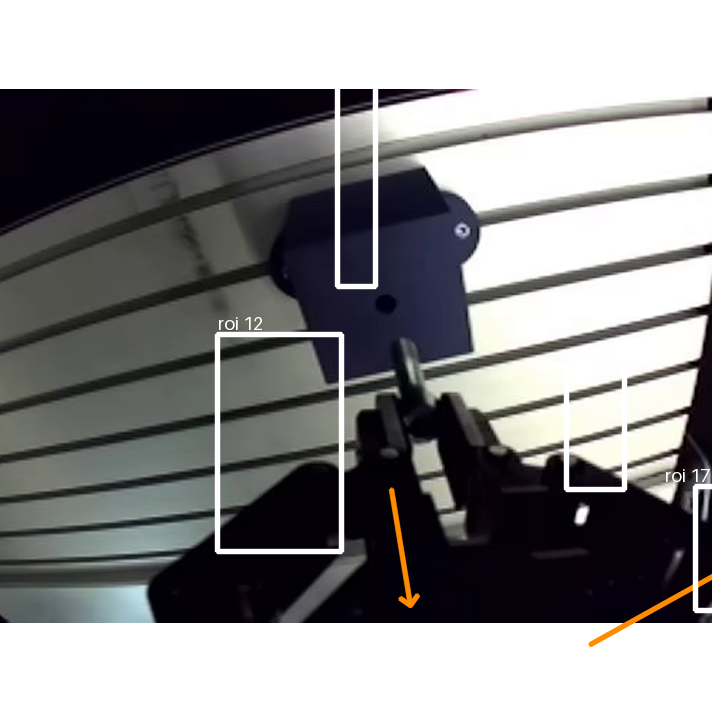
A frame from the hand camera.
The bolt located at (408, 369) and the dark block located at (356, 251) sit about 0.06 m from each other.
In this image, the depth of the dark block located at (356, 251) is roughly 0.23 m.
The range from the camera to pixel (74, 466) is 0.40 m.
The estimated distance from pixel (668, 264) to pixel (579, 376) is 0.10 m.
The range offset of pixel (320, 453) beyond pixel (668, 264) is 0.08 m.
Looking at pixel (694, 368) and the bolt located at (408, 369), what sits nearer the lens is the bolt located at (408, 369).
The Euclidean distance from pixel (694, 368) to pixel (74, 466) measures 0.50 m.
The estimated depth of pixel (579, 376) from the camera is 0.37 m.
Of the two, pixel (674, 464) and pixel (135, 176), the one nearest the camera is pixel (135, 176).
